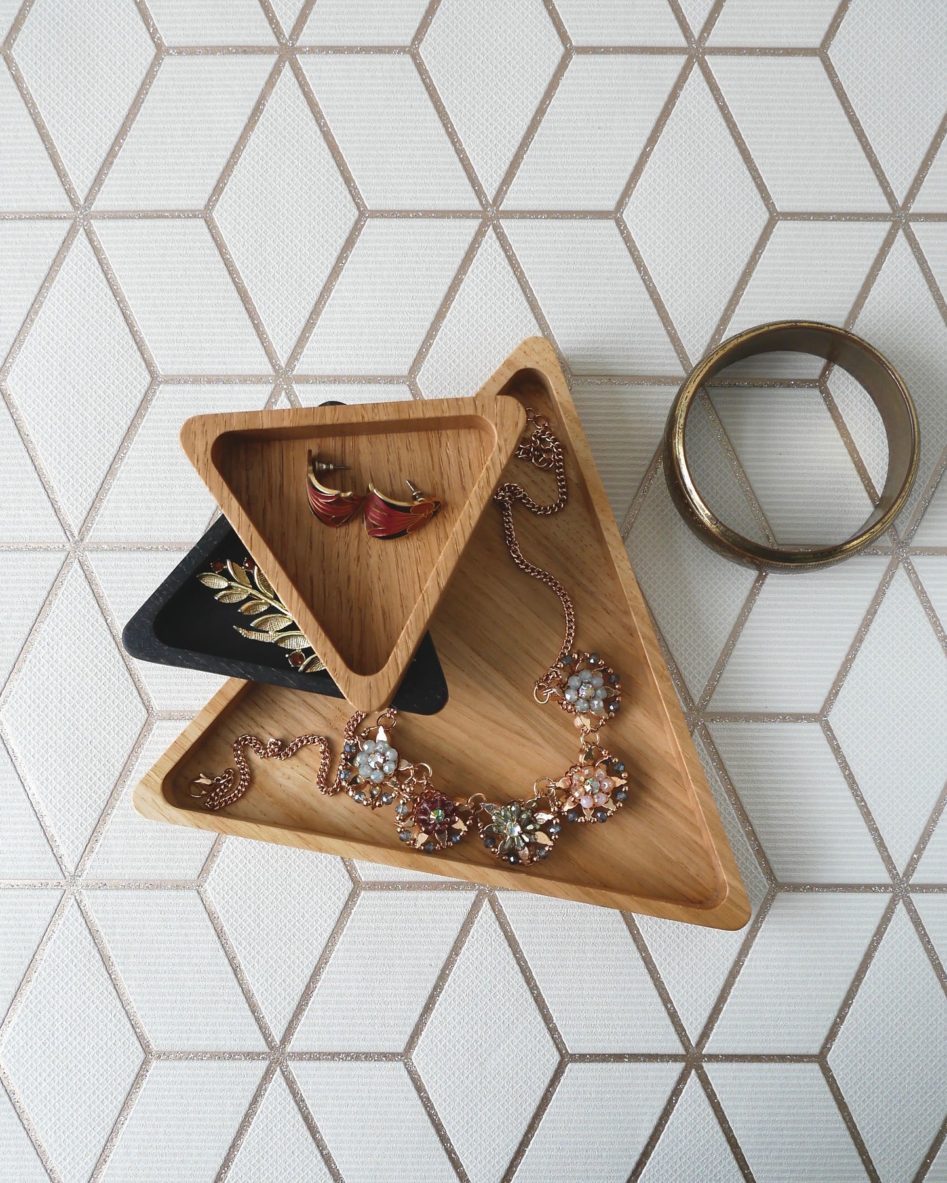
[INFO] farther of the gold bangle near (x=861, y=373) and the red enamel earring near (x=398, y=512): the gold bangle
